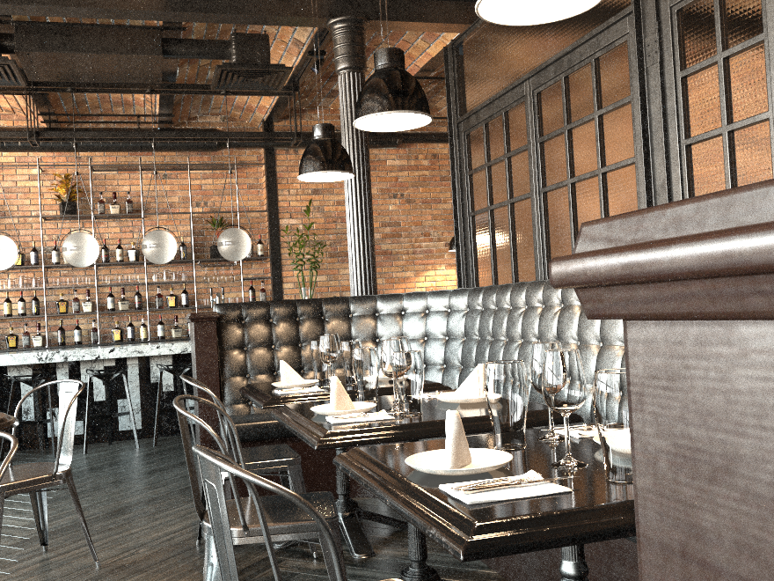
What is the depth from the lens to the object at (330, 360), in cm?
392.6
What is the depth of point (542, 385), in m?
1.920
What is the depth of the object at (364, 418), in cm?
254.6
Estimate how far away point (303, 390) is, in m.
3.547
